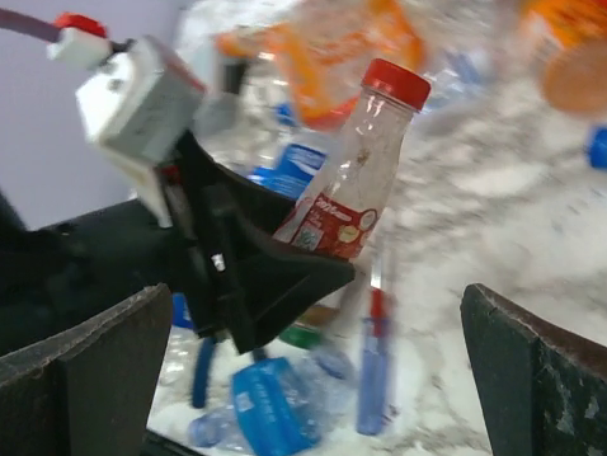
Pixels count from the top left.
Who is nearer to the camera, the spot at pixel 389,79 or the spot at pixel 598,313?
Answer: spot at pixel 389,79
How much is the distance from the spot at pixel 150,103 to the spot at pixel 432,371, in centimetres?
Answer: 30
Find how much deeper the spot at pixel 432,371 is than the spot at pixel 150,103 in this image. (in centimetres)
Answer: 20
